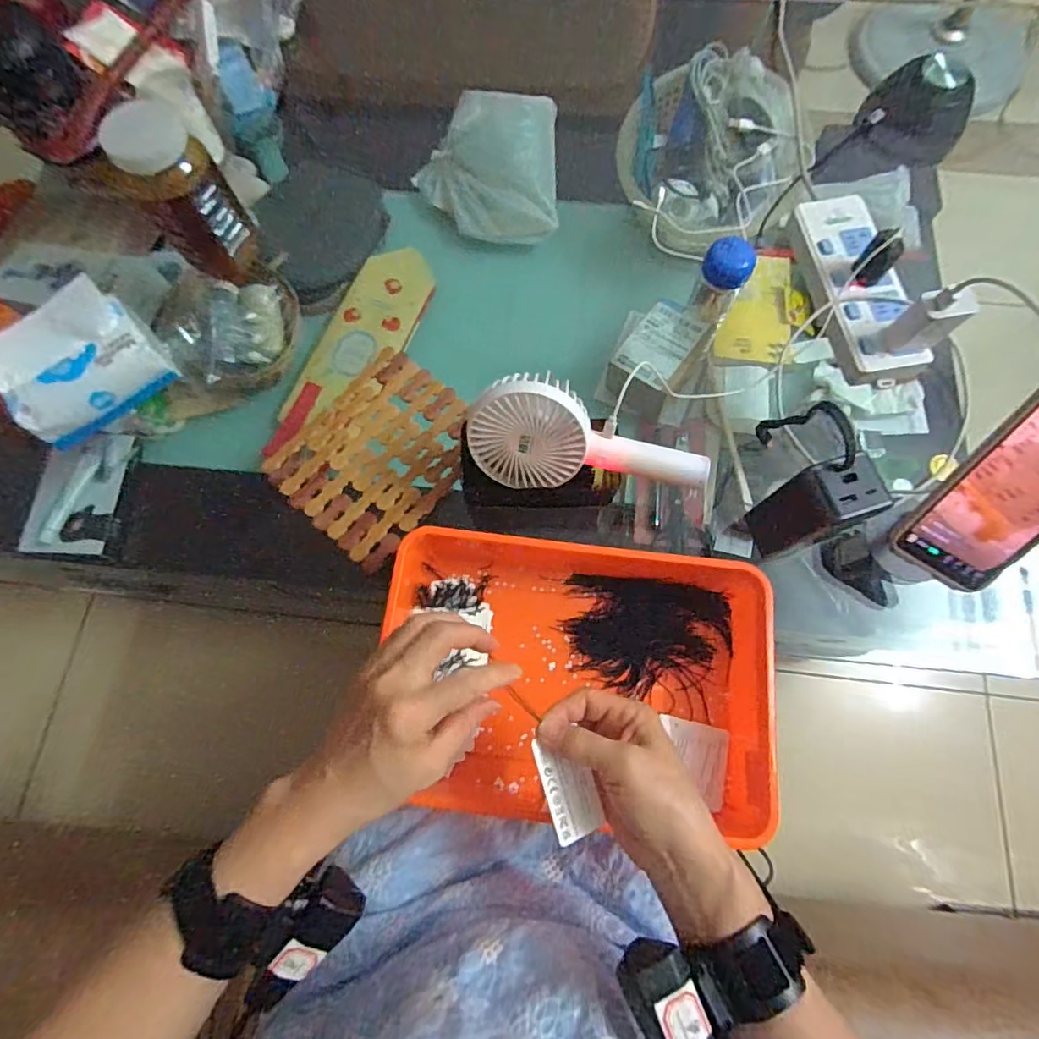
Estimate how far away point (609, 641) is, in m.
0.410
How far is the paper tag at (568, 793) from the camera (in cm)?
34.4
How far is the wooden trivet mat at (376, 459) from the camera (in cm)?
54.2
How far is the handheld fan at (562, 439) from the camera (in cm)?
45.3
